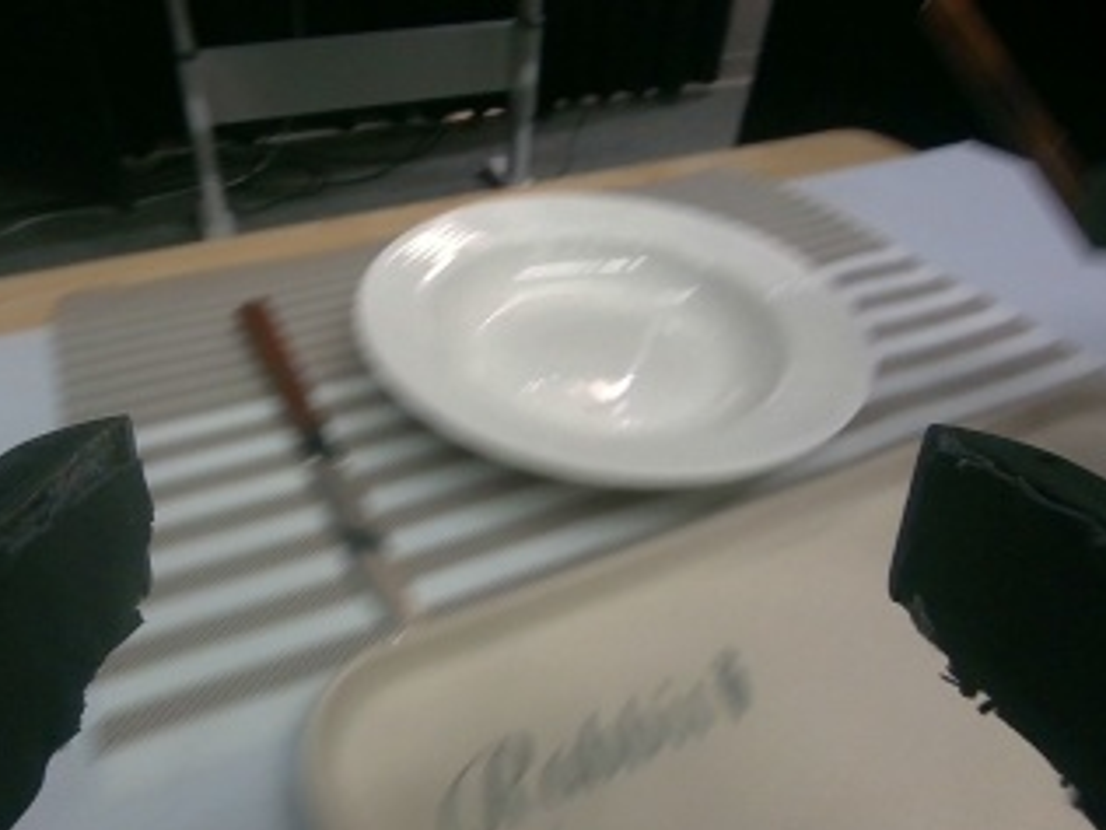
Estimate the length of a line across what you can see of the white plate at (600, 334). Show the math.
Real size ≈ 20.3 cm
Opposite edges: (358, 325), (864, 356)
Apparent size = √((864 − 358)² + (356 − 325)²) = 507 px
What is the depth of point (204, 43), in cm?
161.4
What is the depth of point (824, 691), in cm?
22.6
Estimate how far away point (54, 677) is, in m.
0.071
